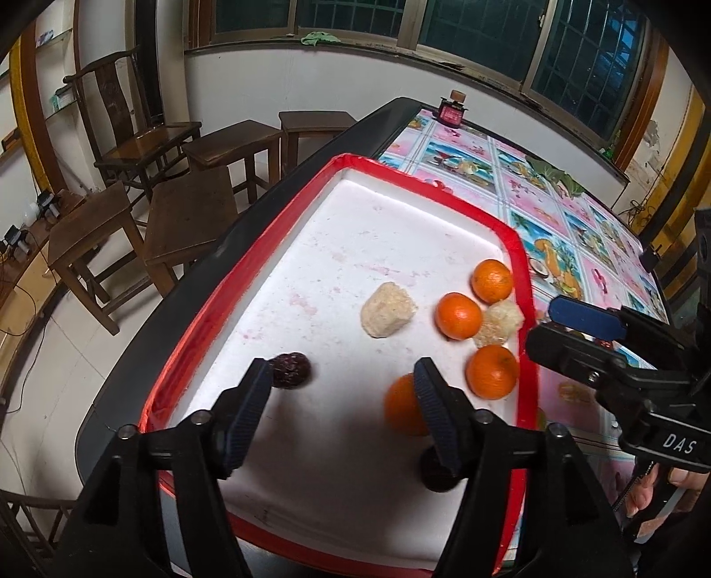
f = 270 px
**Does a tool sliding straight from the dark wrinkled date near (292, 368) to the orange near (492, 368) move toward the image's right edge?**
yes

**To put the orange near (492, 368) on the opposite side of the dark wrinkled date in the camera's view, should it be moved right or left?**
left

